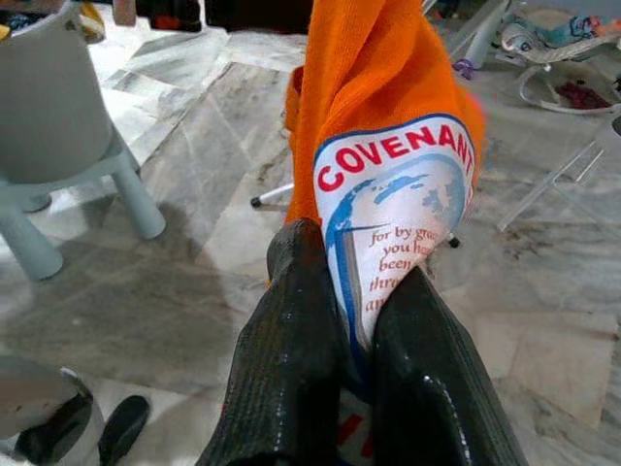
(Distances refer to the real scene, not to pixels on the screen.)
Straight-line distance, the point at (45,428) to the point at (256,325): 50.2 cm.
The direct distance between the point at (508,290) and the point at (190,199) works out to 89.6 cm.
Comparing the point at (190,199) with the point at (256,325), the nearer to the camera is the point at (256,325).
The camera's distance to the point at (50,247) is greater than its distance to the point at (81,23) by 26.8 cm.
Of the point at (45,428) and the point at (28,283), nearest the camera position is the point at (45,428).
